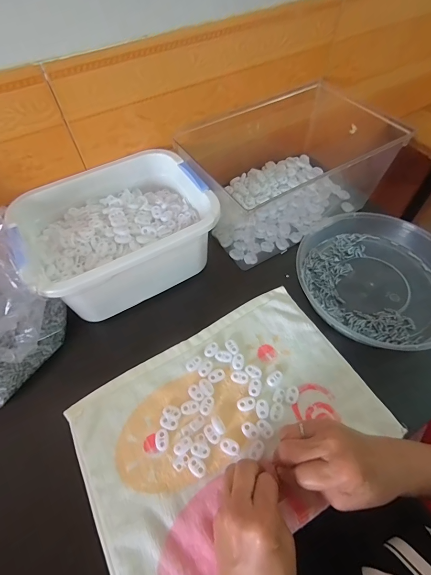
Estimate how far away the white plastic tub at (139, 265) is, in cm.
44.2
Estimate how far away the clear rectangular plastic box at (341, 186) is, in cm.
51.4
